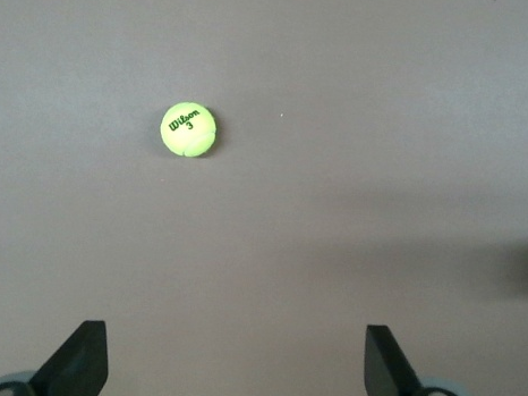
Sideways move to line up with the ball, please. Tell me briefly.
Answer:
Roughly 8.2 cm left for the ball.
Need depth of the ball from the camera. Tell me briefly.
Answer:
Approximately 53.6 cm.
